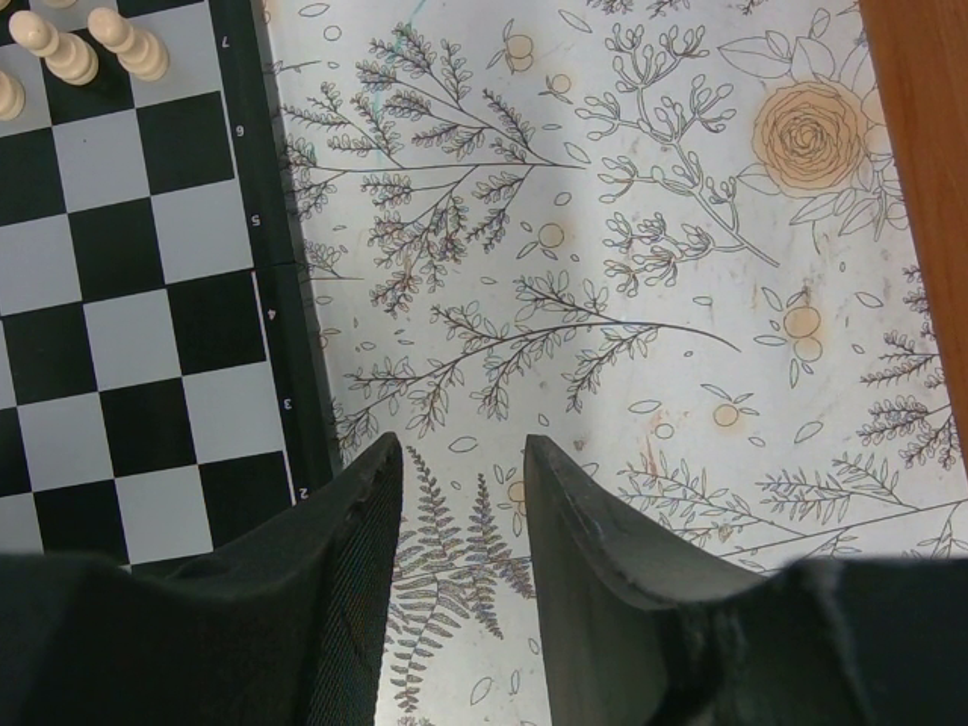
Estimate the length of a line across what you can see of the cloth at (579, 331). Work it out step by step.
Actual span ≈ 21.4 cm
Endpoints: (331, 374), (920, 274)
Span in the image = √((920 − 331)² + (374 − 274)²) = 597 px
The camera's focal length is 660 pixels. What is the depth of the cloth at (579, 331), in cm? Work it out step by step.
Distance from the camera = focal length × actual span ÷ span in the image = 660 × 21.4 ÷ 597 = 23.7 cm
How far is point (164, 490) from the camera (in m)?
0.232
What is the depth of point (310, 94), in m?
0.243
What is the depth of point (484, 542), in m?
0.241
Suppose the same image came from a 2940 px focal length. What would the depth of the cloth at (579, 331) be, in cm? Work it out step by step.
Distance from the camera = focal length × actual span ÷ span in the image = 2940 × 21.4 ÷ 597 = 105.4 cm
